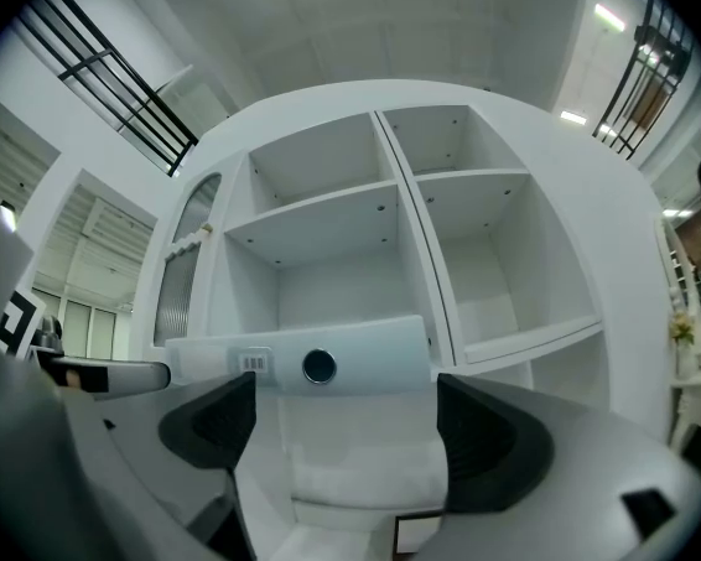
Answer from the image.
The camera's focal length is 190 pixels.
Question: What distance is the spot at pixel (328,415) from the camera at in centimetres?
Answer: 42.5cm

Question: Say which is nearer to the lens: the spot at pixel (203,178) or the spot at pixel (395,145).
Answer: the spot at pixel (395,145)

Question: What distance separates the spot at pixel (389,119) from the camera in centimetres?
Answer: 43.7cm

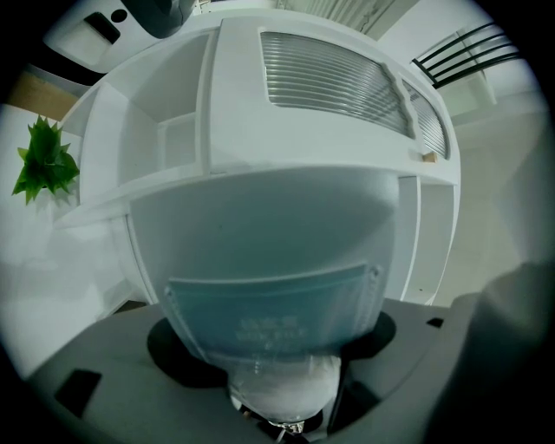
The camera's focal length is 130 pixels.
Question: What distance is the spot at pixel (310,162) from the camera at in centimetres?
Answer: 11.5cm

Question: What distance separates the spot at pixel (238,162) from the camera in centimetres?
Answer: 10.5cm

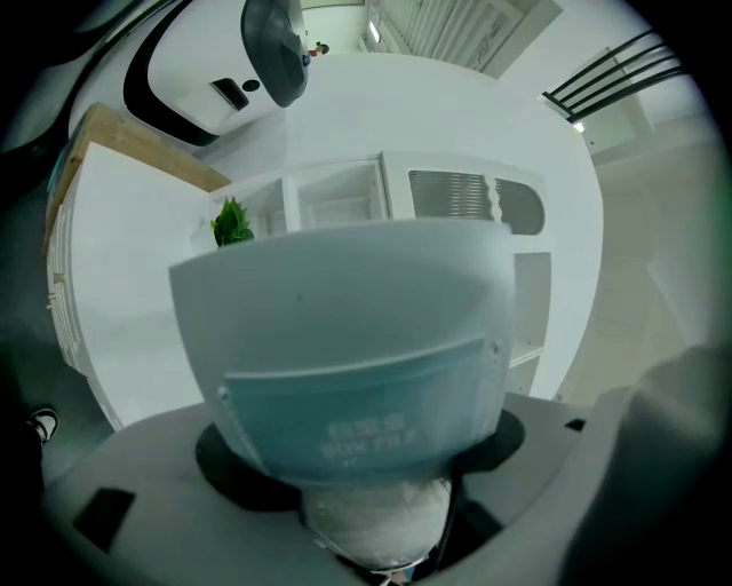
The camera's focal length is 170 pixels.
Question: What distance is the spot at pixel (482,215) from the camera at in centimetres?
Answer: 41.7cm

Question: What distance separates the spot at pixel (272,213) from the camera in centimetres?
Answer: 59.0cm

